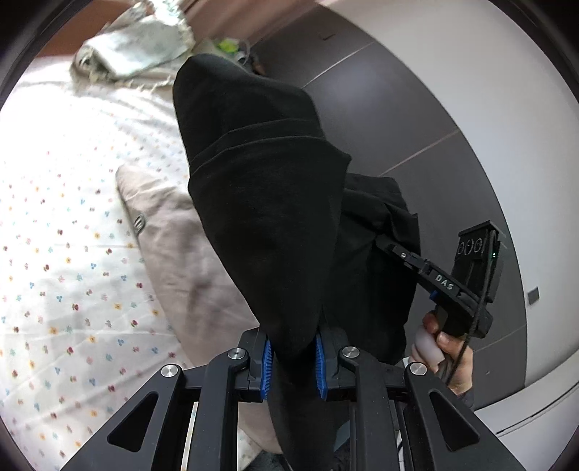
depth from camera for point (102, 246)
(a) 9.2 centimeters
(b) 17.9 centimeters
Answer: b
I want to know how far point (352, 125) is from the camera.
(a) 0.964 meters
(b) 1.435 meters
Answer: a
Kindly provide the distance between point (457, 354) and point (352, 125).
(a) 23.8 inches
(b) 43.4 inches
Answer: b
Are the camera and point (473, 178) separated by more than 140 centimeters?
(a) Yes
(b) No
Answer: b
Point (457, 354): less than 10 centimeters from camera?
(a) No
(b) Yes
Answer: a
